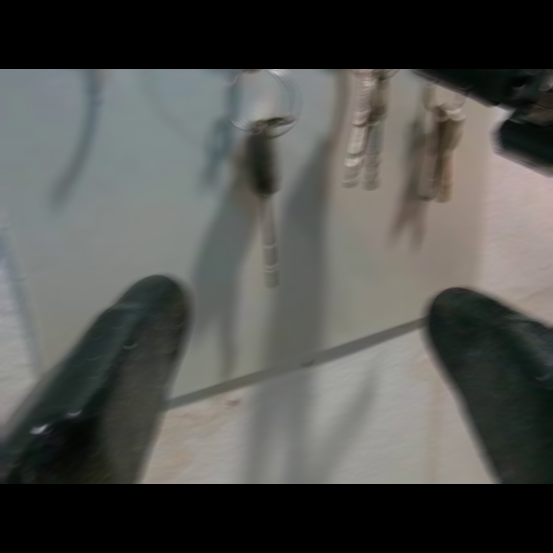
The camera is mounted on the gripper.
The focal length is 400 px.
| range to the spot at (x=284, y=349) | 238 mm |
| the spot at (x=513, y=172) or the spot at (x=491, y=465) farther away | the spot at (x=513, y=172) |
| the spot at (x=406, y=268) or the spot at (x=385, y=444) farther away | the spot at (x=385, y=444) |
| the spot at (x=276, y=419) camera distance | 253 mm |
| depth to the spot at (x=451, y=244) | 277 mm |
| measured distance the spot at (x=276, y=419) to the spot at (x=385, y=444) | 112 mm |
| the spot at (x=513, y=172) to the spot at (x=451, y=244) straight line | 81 mm |
